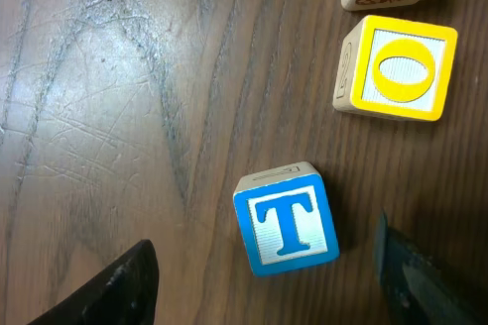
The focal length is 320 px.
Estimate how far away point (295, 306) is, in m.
0.138
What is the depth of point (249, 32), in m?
0.131
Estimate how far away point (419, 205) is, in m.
0.133
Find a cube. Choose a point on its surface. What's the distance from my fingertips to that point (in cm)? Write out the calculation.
Where the fingertips would meet: at (257, 263), depth ≈ 9.5 cm
Cube: at (282, 205), depth ≈ 10.5 cm
Ahead = object depth − fingertip depth = 10.5 − 9.5 = 1.0 cm
Right of the fingertips ≈ 0.8 cm
Down from the fingertips ≈ -1.5 cm
Total distance = √(ahead² + right² + down²) = √(1.0² + 0.8² + (-1.5)²) = 2.0 cm
